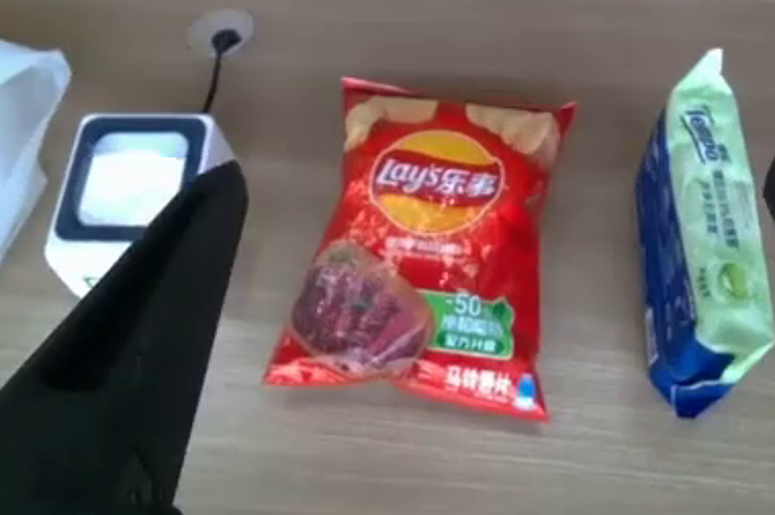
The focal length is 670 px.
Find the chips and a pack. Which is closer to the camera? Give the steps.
Chips: pixel (424, 246), depth ≈ 40.2 cm
Pack: pixel (712, 236), depth ≈ 36.0 cm
Compare the depths: 36.0 < 40.2
Closer to the camera: pack
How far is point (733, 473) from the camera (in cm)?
39.4
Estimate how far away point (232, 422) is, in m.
0.415
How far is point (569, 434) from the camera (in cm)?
40.7
